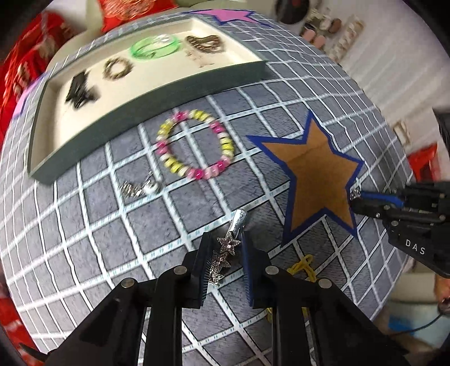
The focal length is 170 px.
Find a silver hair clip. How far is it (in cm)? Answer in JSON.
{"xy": [219, 262], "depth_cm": 12.3}
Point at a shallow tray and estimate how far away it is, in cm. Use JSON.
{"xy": [149, 95], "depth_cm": 12.3}
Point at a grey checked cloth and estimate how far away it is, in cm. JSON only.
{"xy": [78, 218], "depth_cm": 11.3}
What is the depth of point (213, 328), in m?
0.11
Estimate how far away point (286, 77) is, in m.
0.20
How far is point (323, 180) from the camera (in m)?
0.16
